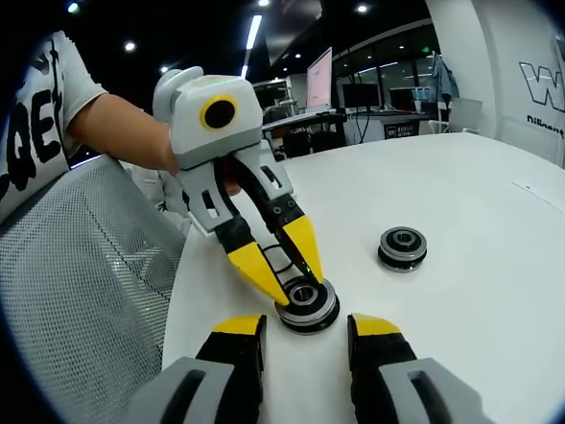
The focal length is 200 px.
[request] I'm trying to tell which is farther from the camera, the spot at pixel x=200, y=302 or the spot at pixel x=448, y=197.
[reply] spot at pixel x=448, y=197
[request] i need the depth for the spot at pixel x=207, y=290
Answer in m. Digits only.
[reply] 0.18
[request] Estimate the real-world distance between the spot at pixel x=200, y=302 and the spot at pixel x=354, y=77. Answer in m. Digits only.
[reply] 4.98
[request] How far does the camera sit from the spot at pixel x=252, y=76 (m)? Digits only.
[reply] 4.32
